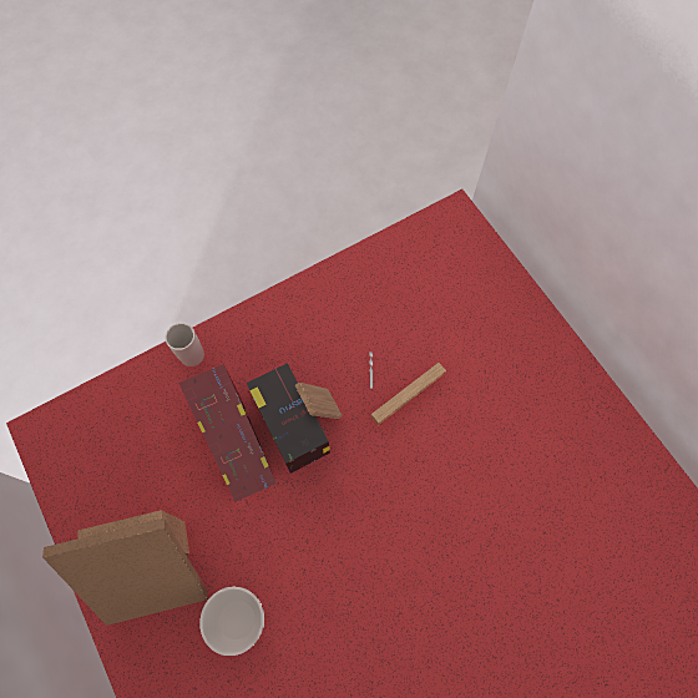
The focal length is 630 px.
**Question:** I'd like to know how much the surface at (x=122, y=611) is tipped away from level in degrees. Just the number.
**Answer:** 67

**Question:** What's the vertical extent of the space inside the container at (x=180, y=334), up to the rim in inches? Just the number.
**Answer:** 3

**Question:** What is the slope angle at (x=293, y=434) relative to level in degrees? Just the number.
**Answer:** 0

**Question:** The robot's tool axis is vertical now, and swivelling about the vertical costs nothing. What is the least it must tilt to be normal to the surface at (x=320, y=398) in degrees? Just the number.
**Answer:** 65

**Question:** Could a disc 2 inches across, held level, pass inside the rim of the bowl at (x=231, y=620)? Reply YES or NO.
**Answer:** YES

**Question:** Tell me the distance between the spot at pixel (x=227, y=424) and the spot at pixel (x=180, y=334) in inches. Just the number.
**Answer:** 7

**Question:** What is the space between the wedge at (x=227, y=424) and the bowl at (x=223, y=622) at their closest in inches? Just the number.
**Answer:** 5

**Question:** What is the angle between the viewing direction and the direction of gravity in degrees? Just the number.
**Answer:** 22

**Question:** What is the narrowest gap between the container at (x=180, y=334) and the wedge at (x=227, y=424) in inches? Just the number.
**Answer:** 3

